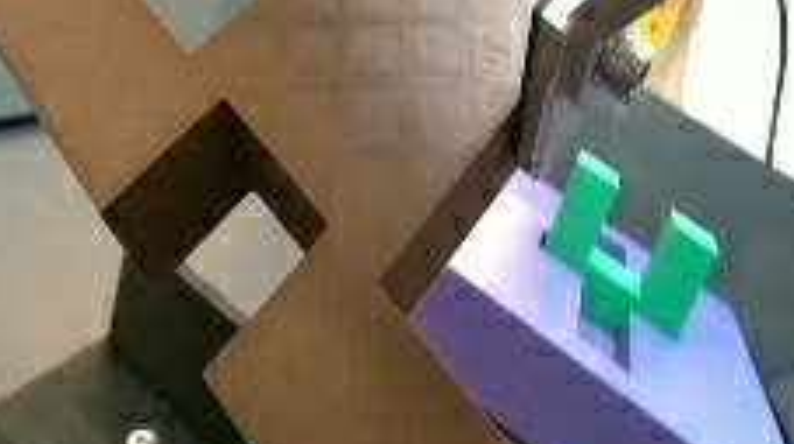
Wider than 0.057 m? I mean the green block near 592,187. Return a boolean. False
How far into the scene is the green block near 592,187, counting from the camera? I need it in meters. 0.376
